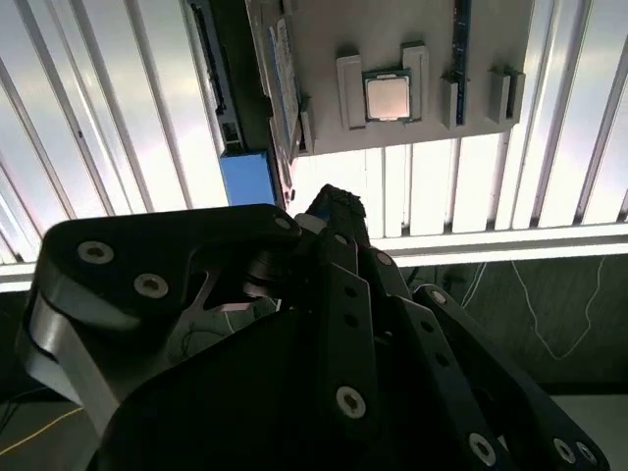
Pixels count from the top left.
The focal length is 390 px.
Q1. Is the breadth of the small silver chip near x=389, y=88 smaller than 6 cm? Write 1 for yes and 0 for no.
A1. 1

